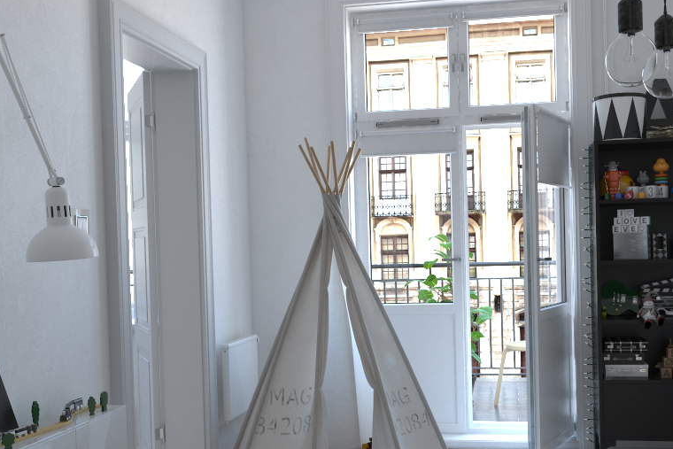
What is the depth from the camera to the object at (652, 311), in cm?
392.8
